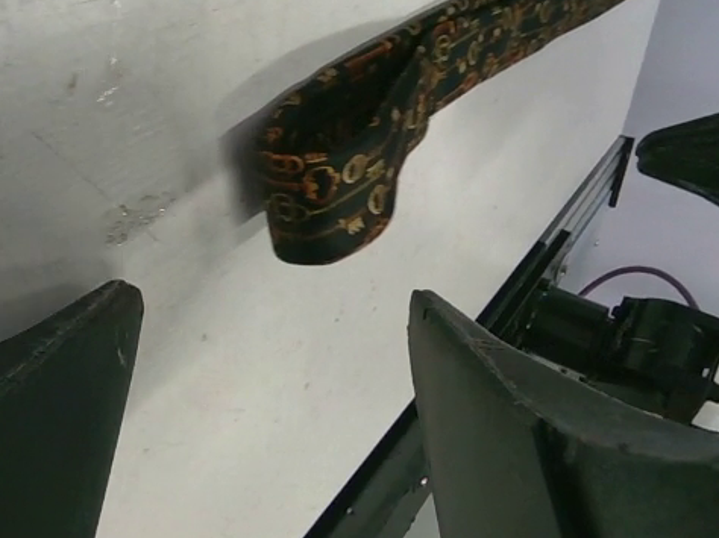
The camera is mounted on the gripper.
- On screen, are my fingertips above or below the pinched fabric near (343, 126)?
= below
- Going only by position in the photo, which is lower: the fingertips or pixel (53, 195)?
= the fingertips
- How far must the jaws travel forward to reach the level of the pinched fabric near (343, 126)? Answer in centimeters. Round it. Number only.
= 5
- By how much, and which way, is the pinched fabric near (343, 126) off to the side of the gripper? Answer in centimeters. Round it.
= 2 to the right
